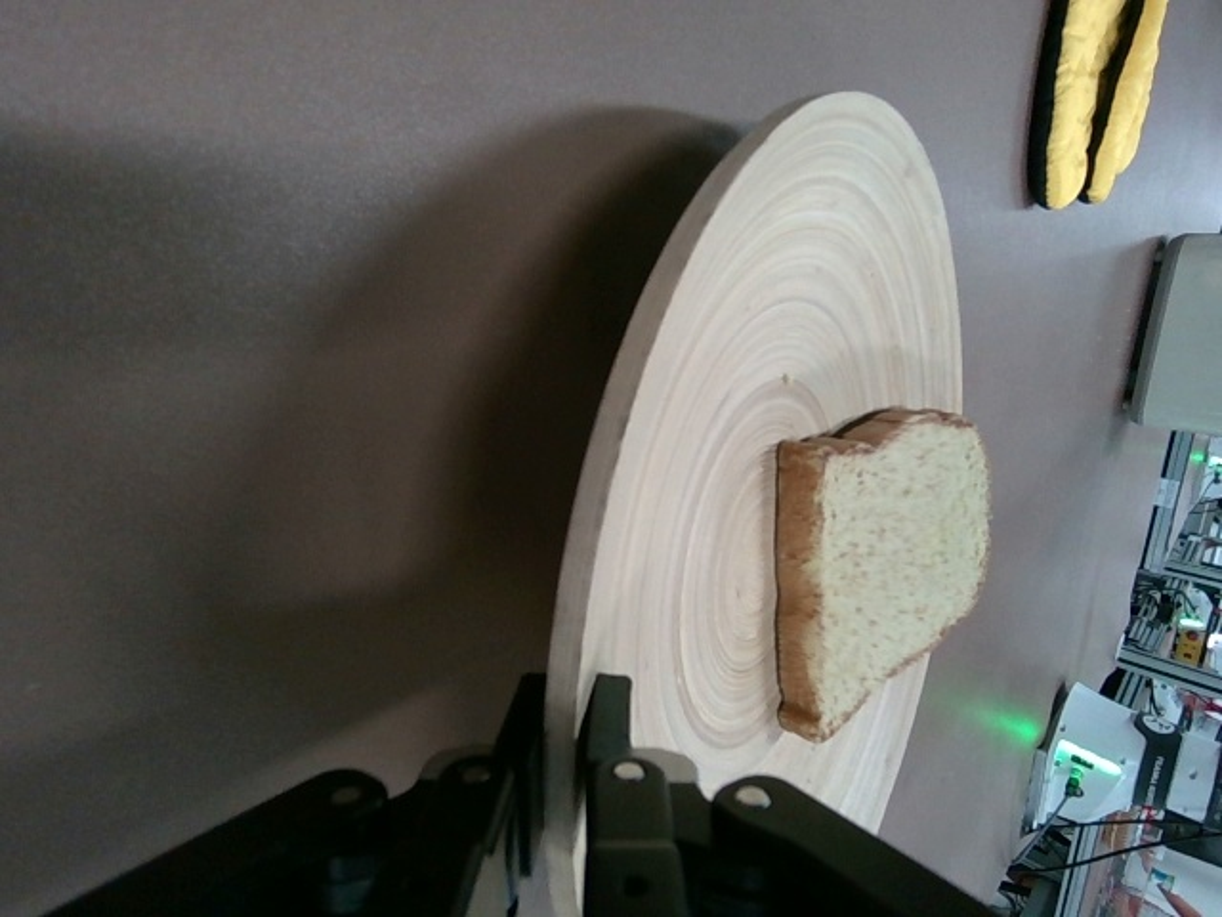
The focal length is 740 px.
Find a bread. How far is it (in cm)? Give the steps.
Pixel: (884, 497)
Opposite edges: (882, 411), (882, 682)
Span in the image = 682 - 411 = 271 px
Physical span ≈ 11.1 cm
Depth = focal length · physical span / span in the image = 740 · 11.1 / 271 = 30.3 cm
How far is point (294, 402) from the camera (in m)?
0.151
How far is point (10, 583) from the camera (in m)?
0.122
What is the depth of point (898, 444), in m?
0.282
